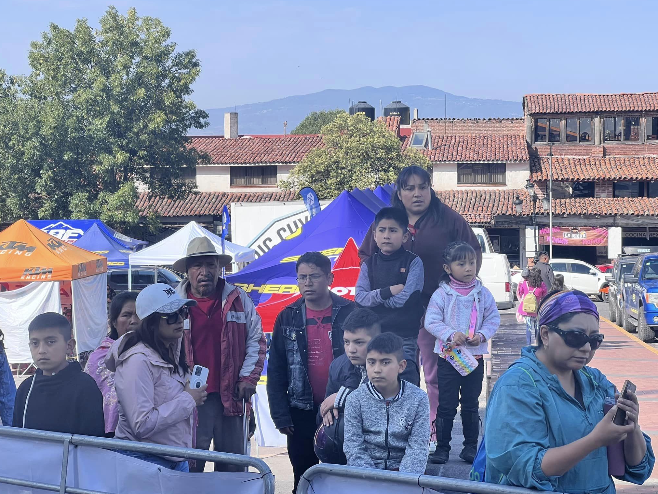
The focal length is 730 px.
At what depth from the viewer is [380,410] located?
13.2 feet

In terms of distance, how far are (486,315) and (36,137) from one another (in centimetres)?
2400

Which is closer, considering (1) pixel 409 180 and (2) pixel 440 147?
(1) pixel 409 180

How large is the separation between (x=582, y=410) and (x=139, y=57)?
86.7ft

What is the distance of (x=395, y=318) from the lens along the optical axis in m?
5.69

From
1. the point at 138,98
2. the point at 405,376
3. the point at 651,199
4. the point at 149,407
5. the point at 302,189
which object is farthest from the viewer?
the point at 651,199

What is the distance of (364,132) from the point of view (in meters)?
30.3

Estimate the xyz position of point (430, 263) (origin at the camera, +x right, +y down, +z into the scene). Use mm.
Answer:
(833, 139, 6034)

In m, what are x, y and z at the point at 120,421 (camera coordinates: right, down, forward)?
(-1.17, 0.98, 4.11)

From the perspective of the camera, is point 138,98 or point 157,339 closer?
point 157,339

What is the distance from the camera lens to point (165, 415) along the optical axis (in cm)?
399

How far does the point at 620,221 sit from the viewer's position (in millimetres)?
32890

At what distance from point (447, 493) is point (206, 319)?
8.36 feet

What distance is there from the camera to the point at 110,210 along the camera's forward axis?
27398 mm

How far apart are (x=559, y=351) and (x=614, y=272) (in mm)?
18190

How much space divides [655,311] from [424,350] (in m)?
10.7

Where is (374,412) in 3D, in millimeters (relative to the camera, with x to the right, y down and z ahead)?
(249, 908, 4036)

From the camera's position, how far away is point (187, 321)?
510 centimetres

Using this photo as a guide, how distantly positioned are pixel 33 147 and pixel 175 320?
24.5 meters

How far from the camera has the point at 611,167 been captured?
115 feet

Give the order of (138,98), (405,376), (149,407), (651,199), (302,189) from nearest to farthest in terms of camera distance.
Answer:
(149,407) < (405,376) < (302,189) < (138,98) < (651,199)

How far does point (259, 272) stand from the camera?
756 cm

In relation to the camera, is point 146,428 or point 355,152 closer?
point 146,428
